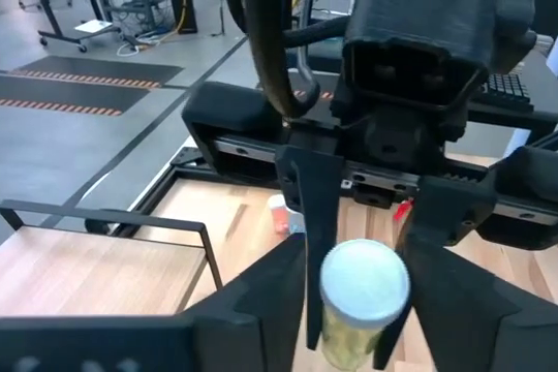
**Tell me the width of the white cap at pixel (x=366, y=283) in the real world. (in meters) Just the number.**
0.026

